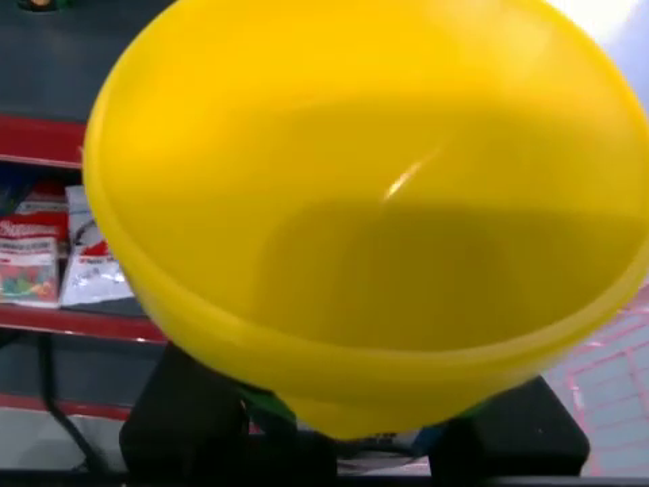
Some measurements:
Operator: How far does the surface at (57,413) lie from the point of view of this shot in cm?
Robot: 96.2
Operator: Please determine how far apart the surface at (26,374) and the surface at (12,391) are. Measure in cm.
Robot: 4.5
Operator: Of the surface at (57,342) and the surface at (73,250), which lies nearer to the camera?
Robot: surface at (73,250)
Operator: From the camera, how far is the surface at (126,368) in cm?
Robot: 101.3
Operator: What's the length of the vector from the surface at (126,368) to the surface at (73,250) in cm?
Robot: 43.1
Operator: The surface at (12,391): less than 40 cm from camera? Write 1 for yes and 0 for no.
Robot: 0
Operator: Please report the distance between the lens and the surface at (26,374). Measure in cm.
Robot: 98.1
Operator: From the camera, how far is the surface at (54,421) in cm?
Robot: 99.9
